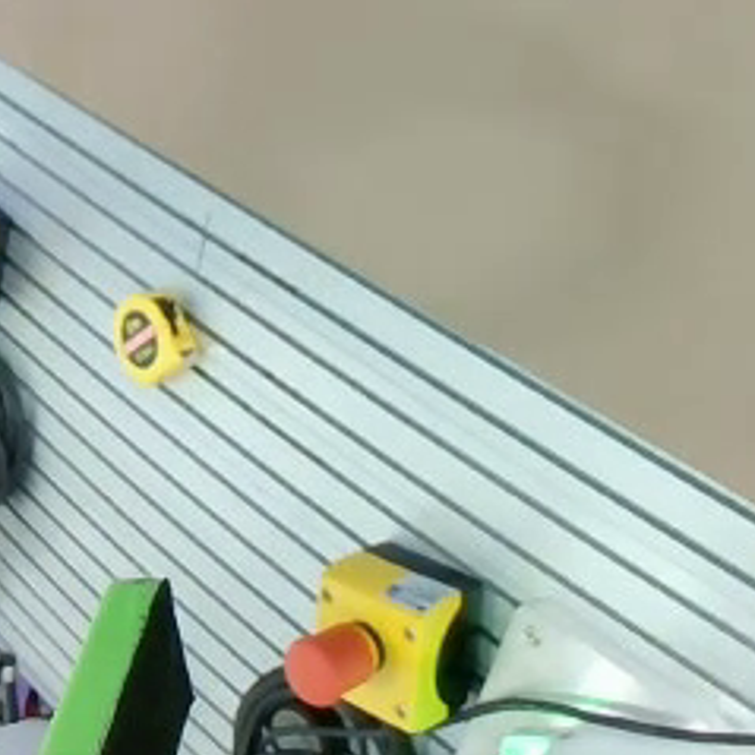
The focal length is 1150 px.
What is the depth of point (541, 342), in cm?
40.8
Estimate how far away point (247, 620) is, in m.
0.744
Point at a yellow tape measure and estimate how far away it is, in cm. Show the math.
Pixel: (156, 336)
Endpoints: (139, 294), (167, 378)
Apparent span = √((167 - 139)² + (378 - 294)²) = 89 px
True span ≈ 5.8 cm
Depth = focal length × true span / apparent span = 1150 × 5.8 / 89 = 74.9 cm
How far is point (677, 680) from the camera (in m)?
0.546
